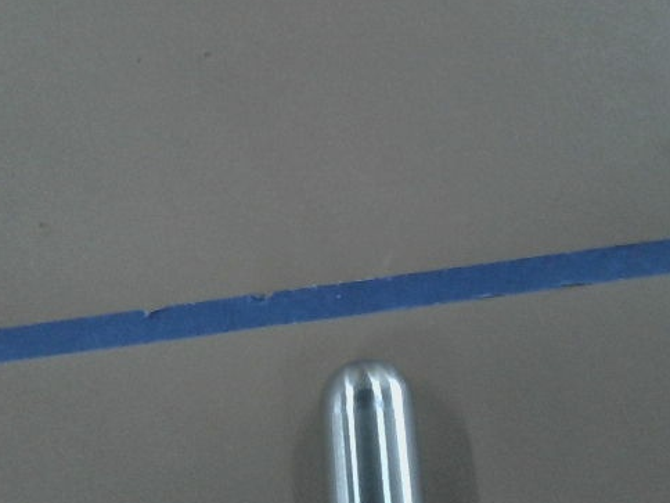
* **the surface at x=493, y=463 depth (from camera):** 168 mm
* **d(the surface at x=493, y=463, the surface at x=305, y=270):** 74 mm
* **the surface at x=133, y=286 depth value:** 188 mm
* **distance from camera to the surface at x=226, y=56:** 203 mm
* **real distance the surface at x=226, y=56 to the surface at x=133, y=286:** 76 mm
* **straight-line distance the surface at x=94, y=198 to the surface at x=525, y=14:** 142 mm
